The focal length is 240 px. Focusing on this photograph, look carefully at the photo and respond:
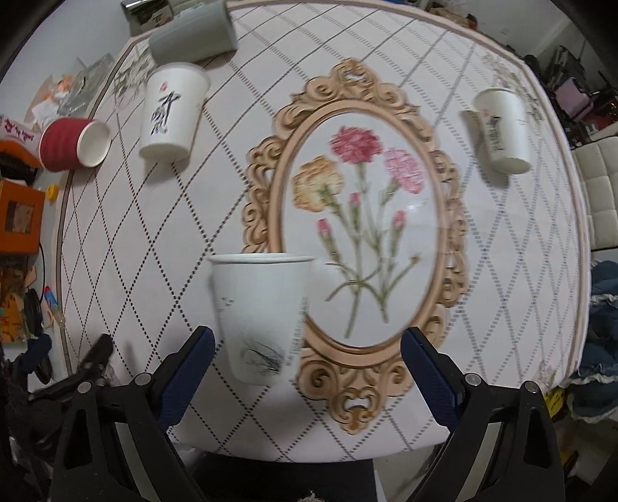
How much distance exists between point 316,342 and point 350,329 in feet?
0.103

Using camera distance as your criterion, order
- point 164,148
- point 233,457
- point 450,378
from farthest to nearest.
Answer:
1. point 233,457
2. point 164,148
3. point 450,378

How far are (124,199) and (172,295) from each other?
5.14 inches

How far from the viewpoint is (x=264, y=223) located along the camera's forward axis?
0.663 ft

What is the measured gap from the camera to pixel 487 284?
197mm

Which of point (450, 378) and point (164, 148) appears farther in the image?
point (164, 148)

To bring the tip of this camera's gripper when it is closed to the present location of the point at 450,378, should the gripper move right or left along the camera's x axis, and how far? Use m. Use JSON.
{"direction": "right", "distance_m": 0.050}

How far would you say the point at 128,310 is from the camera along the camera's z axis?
0.200 meters

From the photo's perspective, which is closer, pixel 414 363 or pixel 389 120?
pixel 414 363

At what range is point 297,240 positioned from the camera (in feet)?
0.660

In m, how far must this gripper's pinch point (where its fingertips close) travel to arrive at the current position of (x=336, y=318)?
0.074

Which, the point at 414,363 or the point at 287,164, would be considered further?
the point at 287,164

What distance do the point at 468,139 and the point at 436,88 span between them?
0.080 m

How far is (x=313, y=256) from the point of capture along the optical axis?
7.89 inches

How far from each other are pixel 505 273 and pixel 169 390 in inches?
11.91

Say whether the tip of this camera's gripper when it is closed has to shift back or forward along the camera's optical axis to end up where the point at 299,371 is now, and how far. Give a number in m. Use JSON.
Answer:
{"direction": "forward", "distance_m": 0.067}

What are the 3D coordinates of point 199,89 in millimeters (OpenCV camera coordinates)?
(-106, -170, 172)

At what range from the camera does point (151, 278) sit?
20.1 cm

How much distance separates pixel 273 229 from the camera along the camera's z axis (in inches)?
7.95

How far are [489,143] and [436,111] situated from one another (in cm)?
7.3

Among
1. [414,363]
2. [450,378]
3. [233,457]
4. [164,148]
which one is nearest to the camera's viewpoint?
[450,378]

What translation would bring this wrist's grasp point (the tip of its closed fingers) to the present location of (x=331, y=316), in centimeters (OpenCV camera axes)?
(2.0, 1.0, 6.9)

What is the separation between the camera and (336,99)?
207mm

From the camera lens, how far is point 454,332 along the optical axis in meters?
0.195

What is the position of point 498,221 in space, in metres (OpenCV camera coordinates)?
(0.216, -0.045, 0.200)

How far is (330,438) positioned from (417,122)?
1.130 feet

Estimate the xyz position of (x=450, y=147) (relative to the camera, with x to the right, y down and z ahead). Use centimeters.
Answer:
(15.8, -12.5, 20.4)
